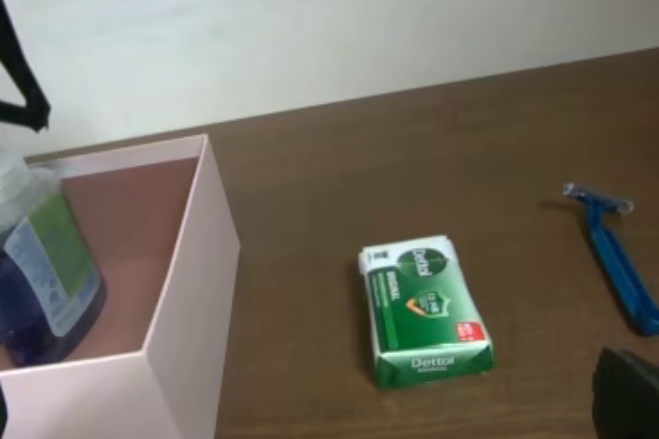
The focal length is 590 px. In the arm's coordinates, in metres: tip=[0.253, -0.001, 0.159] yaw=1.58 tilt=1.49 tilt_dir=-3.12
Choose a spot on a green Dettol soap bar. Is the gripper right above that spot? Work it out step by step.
Green Dettol soap bar: at (429, 333)
Where the gripper would land: below the picture
Gap right in the picture ~ 0.045 m
Gap up in the picture ~ 0.149 m
Picture right, in the arm's axes = (cos(yaw), sin(yaw)) = (cos(1.58), sin(1.58)) = (-0.009, 1.000)
Picture up, in the arm's axes = (-sin(yaw), cos(yaw)) = (-1.000, -0.009)
Move = gap right * picture right + gap up * picture up = 0.045 * (-0.009, 1.000) + 0.149 * (-1.000, -0.009) = (-0.149, 0.044) m
New position = tip + move = (0.253, -0.001) + (-0.149, 0.044) = (0.104, 0.043) m
Distance to move = sqrt((-0.149)**2 + 0.044**2) = 0.155 m
Lined up (within 0.02 m)? 0.155 >= 0.02, so no
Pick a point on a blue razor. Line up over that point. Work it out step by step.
Blue razor: at (650, 324)
Where the gripper would land: below the picture
Gap right in the picture ~ 0.154 m
Gap up in the picture ~ 0.152 m
Picture right, in the arm's axes = (cos(yaw), sin(yaw)) = (cos(1.58), sin(1.58)) = (-0.009, 1.000)
Picture up, in the arm's axes = (-sin(yaw), cos(yaw)) = (-1.000, -0.009)
Move = gap right * picture right + gap up * picture up = 0.154 * (-0.009, 1.000) + 0.152 * (-1.000, -0.009) = (-0.153, 0.153) m
New position = tip + move = (0.253, -0.001) + (-0.153, 0.153) = (0.100, 0.152) m
Distance to move = sqrt((-0.153)**2 + 0.153**2) = 0.216 m
Lined up to begin with (within 0.02 m)? 0.216 >= 0.02, so no
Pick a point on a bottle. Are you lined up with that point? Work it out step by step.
Bottle: at (18, 252)
Where the gripper would land: below the picture
Gap right in the picture ~ -0.167 m
Gap up in the picture ~ 0.194 m
Picture right, in the arm's axes = (cos(yaw), sin(yaw)) = (cos(1.58), sin(1.58)) = (-0.009, 1.000)
Picture up, in the arm's axes = (-sin(yaw), cos(yaw)) = (-1.000, -0.009)
Move = gap right * picture right + gap up * picture up = -0.167 * (-0.009, 1.000) + 0.194 * (-1.000, -0.009) = (-0.192, -0.169) m
New position = tip + move = (0.253, -0.001) + (-0.192, -0.169) = (0.061, -0.170) m
Distance to move = sqrt((-0.192)**2 + (-0.169)**2) = 0.256 m
Lined up (within 0.02 m)? 0.256 >= 0.02, so no
